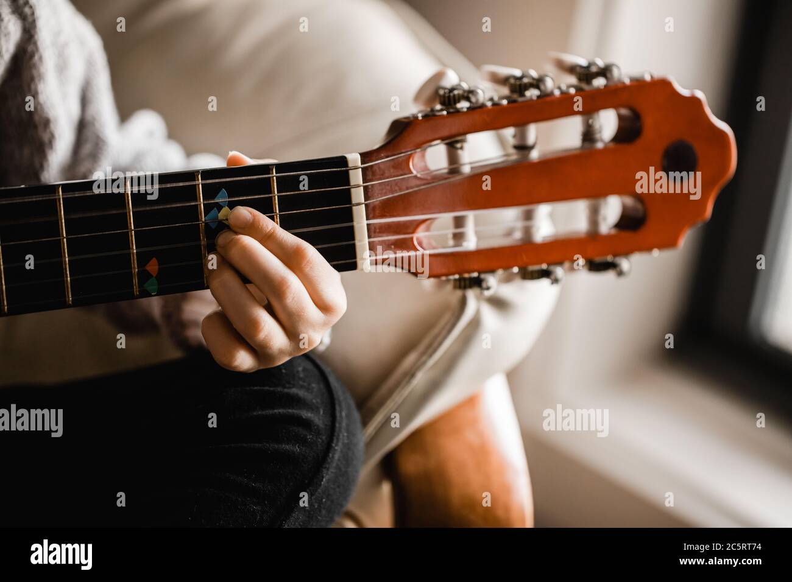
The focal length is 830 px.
Would a 0.05 m slot accommodate the wooden headstock at <554, 176> widthwise?
A. No B. Yes
-> A
What's the range from the camera to the guitar fret at <63, 245>?
A. 0.248 m B. 0.573 m C. 0.377 m
-> C
how big is the guitar fret at <63, 245> lengthwise
A. 0.056 m B. 0.029 m
-> A
Hey, how wide's the guitar fret at <63, 245> in metres?
-> 0.002 m
Find the true width of the tuning peg at <518, 80>. I need it in metres.
-> 0.012 m
